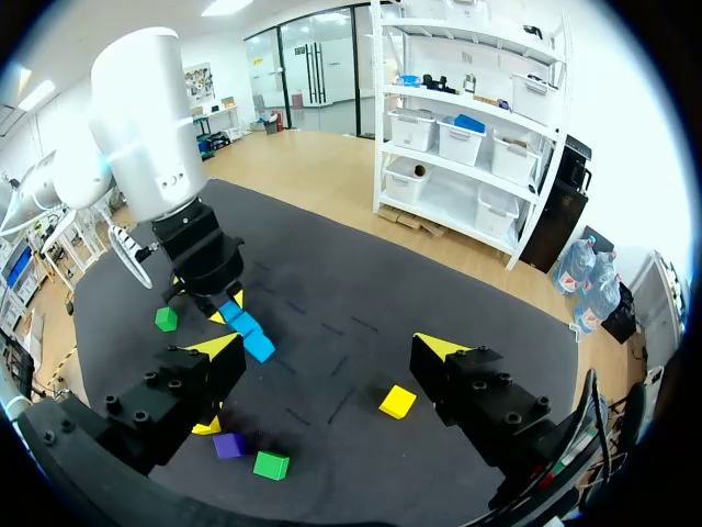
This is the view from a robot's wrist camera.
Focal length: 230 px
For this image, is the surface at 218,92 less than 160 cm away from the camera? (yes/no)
no
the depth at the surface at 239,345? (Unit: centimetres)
9.8 cm
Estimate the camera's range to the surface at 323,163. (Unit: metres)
2.364 m
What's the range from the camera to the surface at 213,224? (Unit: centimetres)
21.7 cm
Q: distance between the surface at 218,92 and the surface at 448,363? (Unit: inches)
164.9 in
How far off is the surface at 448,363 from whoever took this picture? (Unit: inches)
2.8 in
